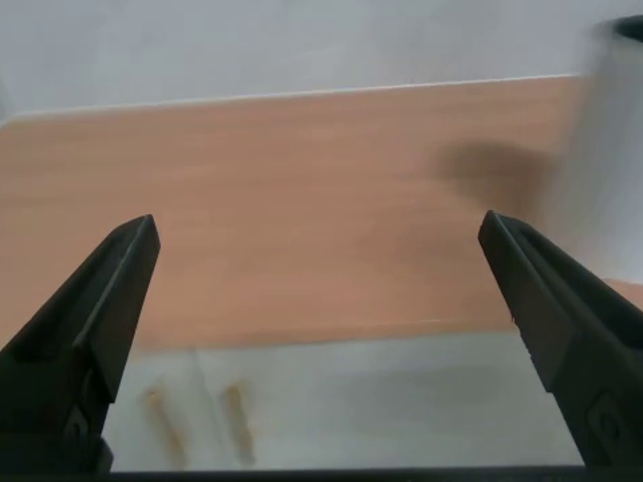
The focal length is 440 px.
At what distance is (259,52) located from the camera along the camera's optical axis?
0.793m

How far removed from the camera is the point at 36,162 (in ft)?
2.081

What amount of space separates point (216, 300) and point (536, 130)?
1.880 feet

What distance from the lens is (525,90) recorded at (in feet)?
2.781

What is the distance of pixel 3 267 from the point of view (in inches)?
17.21

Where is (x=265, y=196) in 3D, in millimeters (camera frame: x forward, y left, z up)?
(546, 71, 57)

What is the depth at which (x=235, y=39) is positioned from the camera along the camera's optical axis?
2.539ft

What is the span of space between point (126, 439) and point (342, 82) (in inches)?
27.79

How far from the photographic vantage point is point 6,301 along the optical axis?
0.396 metres

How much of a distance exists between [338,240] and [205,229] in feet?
0.500

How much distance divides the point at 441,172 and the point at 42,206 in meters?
0.528

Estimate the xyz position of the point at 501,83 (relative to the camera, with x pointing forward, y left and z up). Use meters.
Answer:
(0.875, -0.354, 0.311)

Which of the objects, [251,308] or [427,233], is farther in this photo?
[427,233]

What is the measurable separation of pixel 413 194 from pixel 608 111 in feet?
0.725

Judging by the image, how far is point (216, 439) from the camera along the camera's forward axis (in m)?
0.506

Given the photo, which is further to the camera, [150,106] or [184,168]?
[150,106]

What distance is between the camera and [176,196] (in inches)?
21.60

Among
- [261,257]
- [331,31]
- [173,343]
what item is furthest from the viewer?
[331,31]

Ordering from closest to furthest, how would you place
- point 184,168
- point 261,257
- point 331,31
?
point 261,257 → point 184,168 → point 331,31

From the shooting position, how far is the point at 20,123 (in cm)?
76.5

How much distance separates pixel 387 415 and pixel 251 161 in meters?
0.385

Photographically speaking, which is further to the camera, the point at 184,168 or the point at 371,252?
the point at 184,168

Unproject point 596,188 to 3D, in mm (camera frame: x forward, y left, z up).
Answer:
(395, -242, 47)
